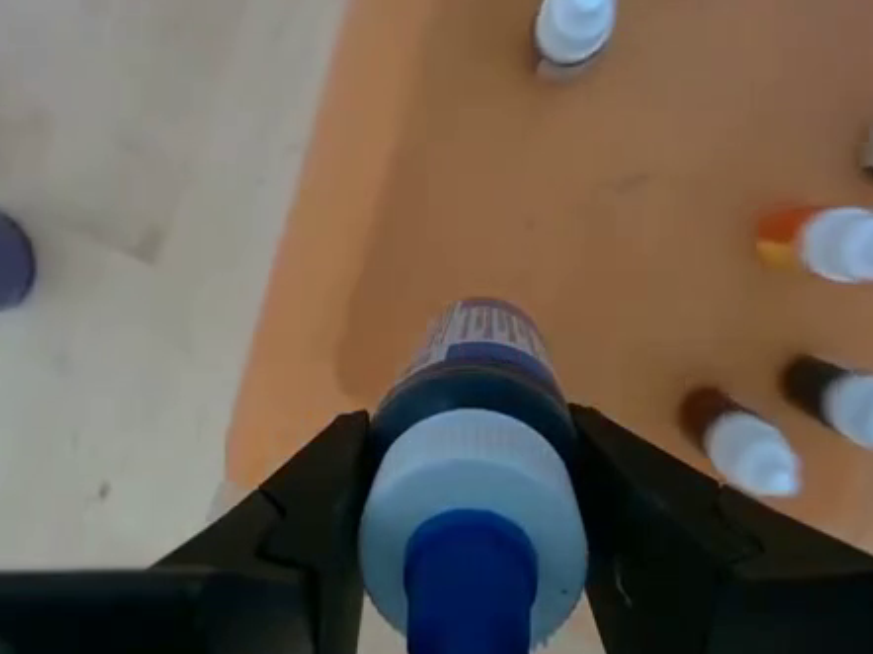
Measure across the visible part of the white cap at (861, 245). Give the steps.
Actual size ≈ 1.7 cm
Opposite edges: (861, 208), (861, 281)
Size in the image = 281 − 208 = 73 px
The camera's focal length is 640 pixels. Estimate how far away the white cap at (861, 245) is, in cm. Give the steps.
Depth = focal length × actual size ÷ size in the image = 640 × 1.7 ÷ 73 = 14.9 cm
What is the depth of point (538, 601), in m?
0.072
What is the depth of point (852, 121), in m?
0.184
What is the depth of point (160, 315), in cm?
21.6
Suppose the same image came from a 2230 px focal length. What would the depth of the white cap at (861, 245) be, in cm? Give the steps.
Depth = focal length × actual size ÷ size in the image = 2230 × 1.7 ÷ 73 = 51.9 cm
